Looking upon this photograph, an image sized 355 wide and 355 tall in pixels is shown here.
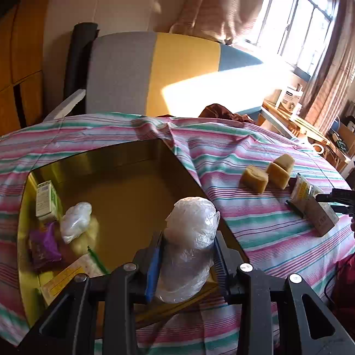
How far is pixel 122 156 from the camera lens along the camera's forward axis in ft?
1.036

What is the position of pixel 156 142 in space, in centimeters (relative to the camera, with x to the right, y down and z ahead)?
(-4.1, -6.9, 32.6)

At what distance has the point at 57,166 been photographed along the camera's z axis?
9.92 inches

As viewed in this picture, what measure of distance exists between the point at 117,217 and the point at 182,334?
0.193 metres

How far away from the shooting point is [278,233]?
0.871ft

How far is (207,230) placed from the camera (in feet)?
0.364

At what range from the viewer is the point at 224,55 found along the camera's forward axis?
2.608ft

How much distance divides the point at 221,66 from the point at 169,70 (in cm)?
31.5

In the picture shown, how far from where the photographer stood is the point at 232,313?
157 millimetres

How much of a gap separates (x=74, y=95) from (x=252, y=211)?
966 mm

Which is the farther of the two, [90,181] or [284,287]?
[90,181]

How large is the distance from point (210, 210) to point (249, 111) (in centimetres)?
110.1

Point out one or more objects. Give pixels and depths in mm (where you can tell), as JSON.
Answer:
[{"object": "gold box", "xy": [133, 175], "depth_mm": 318}, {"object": "small green-and-white carton", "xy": [45, 202], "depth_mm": 205}, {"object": "purple packet", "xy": [44, 245]}]

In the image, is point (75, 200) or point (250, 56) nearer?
point (75, 200)

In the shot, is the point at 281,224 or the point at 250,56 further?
the point at 250,56

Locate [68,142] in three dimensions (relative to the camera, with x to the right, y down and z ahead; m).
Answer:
(-0.287, -0.097, 0.367)

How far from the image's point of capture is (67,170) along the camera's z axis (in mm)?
270

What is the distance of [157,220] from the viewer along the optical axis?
0.255 m
